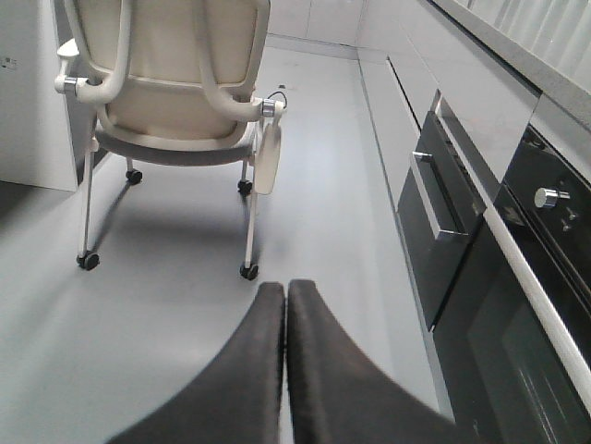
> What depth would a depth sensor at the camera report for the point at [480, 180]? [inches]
39.4 in
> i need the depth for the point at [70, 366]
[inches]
43.6 in
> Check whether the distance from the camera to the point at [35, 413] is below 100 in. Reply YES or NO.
YES
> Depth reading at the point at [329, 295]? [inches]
56.0 in
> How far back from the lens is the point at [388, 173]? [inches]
79.8 in
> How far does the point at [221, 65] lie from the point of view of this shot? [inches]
41.7 in
